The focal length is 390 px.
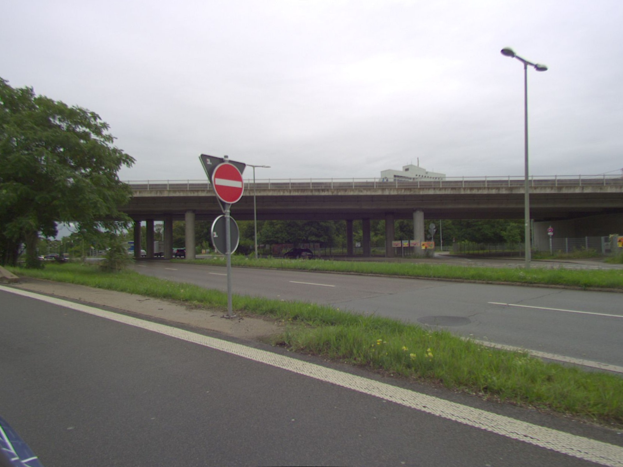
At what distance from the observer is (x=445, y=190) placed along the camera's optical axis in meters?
40.9

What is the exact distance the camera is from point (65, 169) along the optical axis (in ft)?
61.0

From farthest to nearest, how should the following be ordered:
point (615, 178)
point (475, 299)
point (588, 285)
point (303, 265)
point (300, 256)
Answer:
point (615, 178), point (300, 256), point (303, 265), point (588, 285), point (475, 299)

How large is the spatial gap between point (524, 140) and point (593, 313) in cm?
916

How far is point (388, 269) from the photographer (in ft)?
59.3

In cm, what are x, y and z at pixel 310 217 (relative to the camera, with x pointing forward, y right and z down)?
(6095, -25, -239)

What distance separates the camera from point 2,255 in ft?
82.1

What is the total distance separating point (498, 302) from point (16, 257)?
27.4m

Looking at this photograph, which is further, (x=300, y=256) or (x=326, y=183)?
(x=326, y=183)

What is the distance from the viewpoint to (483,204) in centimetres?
4403

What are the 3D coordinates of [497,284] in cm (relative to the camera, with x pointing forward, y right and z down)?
(1350, 643, 170)

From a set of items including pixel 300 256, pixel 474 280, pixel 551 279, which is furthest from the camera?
pixel 300 256

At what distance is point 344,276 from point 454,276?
536 cm

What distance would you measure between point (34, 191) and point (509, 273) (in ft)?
71.9

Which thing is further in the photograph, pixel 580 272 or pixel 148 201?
pixel 148 201

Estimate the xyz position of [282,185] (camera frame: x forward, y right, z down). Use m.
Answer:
(44.05, -3.30, -5.33)

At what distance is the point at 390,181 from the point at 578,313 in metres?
34.3

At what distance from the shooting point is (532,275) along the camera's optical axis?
1315 cm

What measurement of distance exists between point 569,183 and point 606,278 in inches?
1396

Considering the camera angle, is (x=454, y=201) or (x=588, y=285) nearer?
(x=588, y=285)

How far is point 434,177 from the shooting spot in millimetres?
41259

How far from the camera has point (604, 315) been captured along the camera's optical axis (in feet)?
25.8

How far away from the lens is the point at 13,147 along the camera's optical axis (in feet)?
56.5
